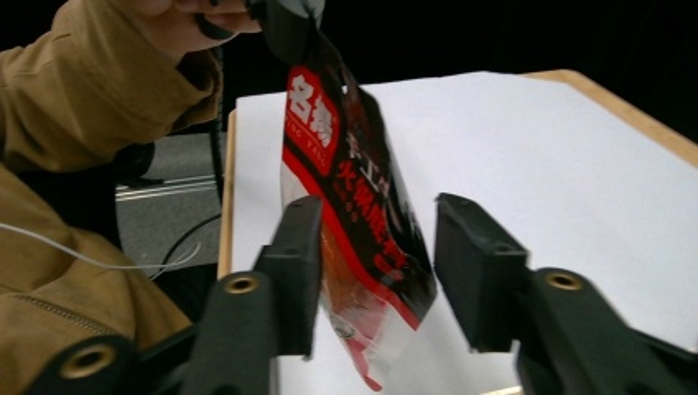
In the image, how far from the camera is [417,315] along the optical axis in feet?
0.431

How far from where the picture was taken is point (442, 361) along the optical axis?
0.247 m

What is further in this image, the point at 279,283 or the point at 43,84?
the point at 43,84

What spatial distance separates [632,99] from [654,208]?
1.305 meters

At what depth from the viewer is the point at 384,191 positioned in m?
0.118

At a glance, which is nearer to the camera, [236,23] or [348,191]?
[348,191]

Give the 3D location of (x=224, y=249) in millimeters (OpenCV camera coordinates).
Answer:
(-113, 48, 328)

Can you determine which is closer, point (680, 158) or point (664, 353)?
point (664, 353)

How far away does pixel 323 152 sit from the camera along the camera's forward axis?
5.35 inches

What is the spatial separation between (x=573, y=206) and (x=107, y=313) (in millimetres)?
412

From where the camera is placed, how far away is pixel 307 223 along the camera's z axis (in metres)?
0.088

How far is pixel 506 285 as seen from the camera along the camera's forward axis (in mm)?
75

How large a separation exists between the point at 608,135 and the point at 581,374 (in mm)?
505

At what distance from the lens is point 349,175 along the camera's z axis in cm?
12.7

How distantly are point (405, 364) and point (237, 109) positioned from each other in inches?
15.62

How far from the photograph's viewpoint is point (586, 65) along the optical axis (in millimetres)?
1367

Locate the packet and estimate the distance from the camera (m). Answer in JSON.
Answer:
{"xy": [354, 204], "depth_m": 0.128}

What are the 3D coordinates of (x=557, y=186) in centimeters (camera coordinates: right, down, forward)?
(22.2, -1.1, 37.9)
